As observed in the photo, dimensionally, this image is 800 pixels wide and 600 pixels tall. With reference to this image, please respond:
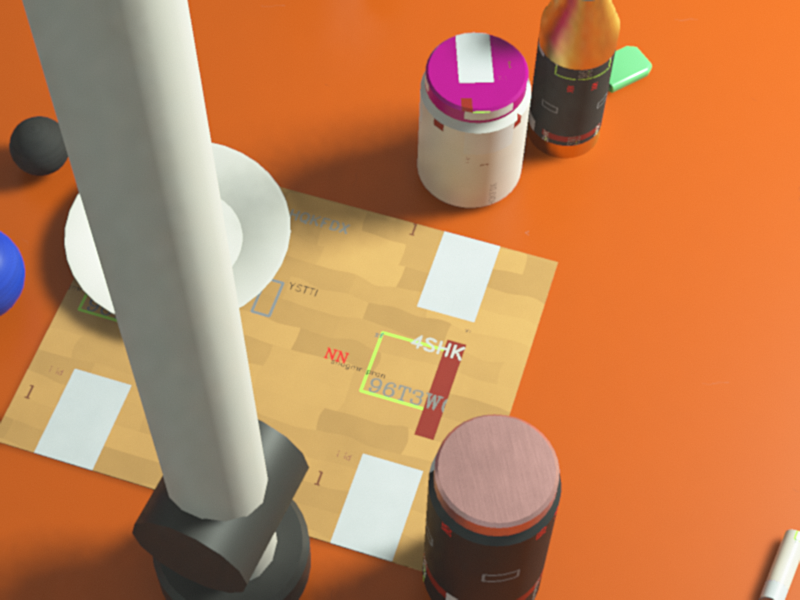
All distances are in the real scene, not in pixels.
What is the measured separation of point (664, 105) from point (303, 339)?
33.5 cm

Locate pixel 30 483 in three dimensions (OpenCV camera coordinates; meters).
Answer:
(-0.239, 0.119, 1.025)

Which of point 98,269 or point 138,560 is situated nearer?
point 138,560

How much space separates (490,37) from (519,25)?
0.161m

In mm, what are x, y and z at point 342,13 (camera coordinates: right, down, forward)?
(-45, -223, 1237)

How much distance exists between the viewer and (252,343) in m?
1.079

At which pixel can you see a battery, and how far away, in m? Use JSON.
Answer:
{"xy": [783, 567], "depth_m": 0.985}

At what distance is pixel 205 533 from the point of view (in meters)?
0.864

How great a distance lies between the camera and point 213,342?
718 mm

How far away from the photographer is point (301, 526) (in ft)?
3.189

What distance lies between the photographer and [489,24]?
4.044 ft

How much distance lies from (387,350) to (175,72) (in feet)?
1.733

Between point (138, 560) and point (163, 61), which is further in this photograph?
point (138, 560)

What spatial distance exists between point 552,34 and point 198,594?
0.436 meters

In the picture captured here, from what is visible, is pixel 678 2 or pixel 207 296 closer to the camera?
pixel 207 296

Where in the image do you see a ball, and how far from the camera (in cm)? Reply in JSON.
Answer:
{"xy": [38, 146], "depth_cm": 111.9}

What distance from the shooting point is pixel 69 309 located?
1.091 metres

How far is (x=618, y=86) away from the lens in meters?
1.193

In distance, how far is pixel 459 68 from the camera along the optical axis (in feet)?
3.491
